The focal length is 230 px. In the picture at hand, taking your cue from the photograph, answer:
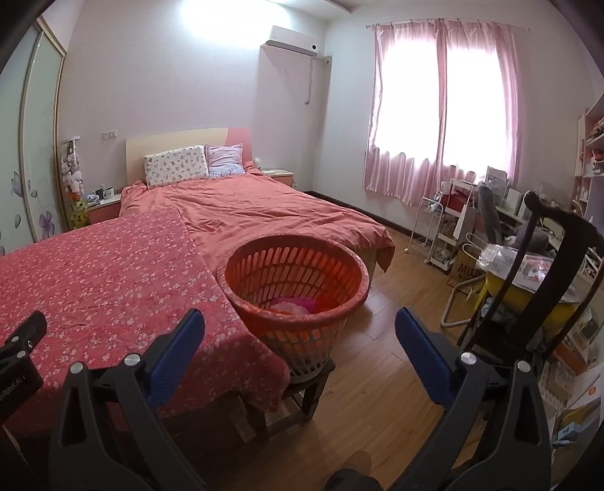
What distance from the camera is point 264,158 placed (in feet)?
9.413

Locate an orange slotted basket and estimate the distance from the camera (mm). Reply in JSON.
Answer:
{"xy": [296, 287], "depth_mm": 583}

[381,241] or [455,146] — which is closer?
[381,241]

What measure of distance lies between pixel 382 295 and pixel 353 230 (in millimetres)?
581

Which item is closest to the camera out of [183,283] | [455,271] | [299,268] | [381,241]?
[183,283]

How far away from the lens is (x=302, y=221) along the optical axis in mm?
1237

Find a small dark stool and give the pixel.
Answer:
(302, 392)

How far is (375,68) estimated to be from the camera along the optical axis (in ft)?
6.773

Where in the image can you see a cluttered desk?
(505, 211)

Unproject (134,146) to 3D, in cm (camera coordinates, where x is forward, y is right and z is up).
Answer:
(176.4, -171.0, 103.2)

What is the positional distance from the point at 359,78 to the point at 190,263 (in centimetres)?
312.3

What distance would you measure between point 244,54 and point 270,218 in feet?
7.740

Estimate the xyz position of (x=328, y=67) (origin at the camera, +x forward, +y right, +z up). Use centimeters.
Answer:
(266.1, 41.1, 264.7)

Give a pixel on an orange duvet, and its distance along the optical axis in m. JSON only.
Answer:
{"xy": [264, 211], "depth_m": 1.394}

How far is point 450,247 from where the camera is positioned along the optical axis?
1.827 metres

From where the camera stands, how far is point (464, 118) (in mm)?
1542

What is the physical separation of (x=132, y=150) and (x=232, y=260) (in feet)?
7.565

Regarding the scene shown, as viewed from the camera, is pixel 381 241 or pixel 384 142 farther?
pixel 384 142

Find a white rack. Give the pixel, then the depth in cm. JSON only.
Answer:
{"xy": [430, 222], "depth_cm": 215.6}

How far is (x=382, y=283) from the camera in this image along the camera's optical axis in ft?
5.331

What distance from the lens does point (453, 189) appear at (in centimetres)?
162.9

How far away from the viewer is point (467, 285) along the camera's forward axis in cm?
148.8

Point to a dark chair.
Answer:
[543,264]
